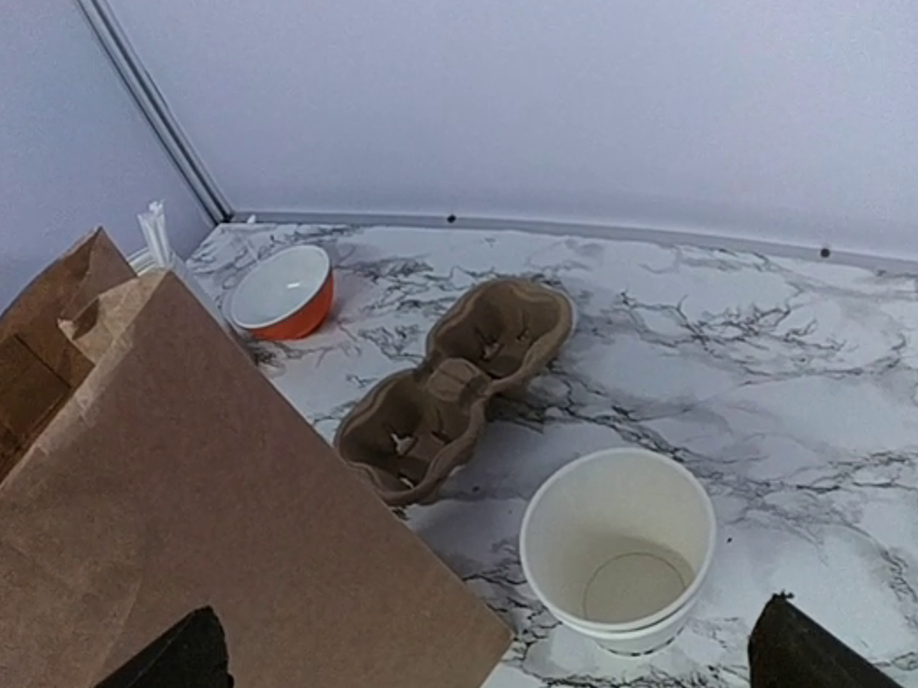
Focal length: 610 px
tcp to the cup tray along the approach axis, how far
Round it.
Counting only the direction the gripper points, the cup tray is ahead of the jaw tips by 0.33 m.
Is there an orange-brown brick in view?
No.
